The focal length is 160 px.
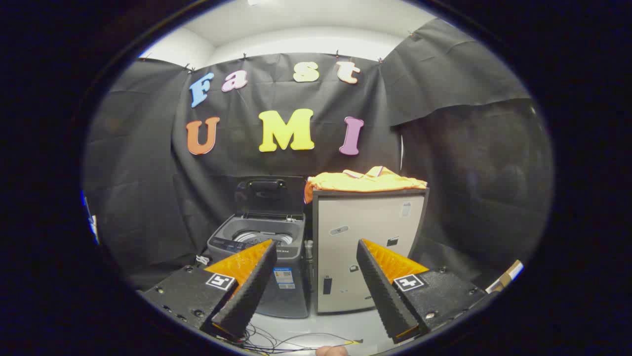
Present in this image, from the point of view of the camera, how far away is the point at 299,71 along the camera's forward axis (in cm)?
87.0

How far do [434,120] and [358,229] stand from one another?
756 millimetres

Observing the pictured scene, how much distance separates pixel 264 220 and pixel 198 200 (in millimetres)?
747

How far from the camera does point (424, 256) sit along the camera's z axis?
0.789 metres

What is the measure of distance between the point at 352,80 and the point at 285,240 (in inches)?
48.21

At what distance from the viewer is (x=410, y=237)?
18.87 inches

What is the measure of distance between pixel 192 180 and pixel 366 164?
4.275ft

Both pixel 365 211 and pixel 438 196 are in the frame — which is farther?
pixel 438 196

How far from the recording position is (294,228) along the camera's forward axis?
67.8cm

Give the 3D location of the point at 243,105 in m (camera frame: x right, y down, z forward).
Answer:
(-0.526, -0.582, 0.882)

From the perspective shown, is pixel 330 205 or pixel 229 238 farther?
pixel 229 238

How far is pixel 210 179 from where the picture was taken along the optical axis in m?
0.955

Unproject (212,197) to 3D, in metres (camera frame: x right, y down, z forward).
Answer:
(-0.802, 0.147, 0.978)

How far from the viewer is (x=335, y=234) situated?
474mm

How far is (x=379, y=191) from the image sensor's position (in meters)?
0.437

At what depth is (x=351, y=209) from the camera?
1.485 ft

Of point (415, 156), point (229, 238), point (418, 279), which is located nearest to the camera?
point (418, 279)

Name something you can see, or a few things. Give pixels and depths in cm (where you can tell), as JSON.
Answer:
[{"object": "folded orange-yellow garment", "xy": [363, 181], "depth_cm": 50.7}, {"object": "pale cabinet", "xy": [368, 232], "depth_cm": 47.2}, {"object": "small grey top-loading washing machine", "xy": [290, 300]}]
